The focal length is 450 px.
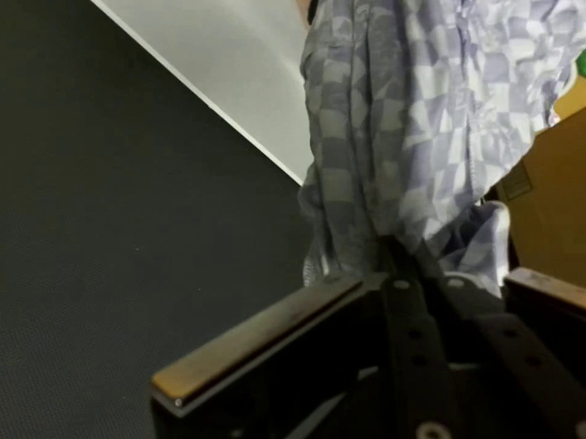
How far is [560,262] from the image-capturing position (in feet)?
1.766

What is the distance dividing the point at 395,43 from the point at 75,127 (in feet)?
1.217

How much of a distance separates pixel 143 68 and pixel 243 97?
11.1cm

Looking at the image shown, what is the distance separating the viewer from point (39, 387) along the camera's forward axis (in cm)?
35.3

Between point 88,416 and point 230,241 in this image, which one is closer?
point 88,416

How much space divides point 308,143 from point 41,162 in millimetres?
272

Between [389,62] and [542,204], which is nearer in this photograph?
[389,62]

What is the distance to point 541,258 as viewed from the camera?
558 millimetres

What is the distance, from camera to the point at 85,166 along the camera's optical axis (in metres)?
0.428

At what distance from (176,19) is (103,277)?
255 mm

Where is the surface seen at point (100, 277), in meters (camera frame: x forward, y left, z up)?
(0.401, 0.165, -0.050)

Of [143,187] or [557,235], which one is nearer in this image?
[143,187]

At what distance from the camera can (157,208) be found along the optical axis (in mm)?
452

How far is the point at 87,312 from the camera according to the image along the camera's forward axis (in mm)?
387

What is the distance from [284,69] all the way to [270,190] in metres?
0.152

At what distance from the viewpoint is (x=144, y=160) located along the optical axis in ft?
1.513

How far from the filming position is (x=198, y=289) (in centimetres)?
44.9

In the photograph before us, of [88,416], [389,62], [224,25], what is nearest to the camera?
[389,62]

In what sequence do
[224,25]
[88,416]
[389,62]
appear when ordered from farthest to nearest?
[224,25]
[88,416]
[389,62]

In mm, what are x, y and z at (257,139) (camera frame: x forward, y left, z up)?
(473, 37, 83)

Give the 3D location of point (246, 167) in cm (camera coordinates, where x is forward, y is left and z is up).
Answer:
(52.7, 5.3, 6.1)

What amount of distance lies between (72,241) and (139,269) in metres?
0.059

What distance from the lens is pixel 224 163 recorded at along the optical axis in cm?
51.3
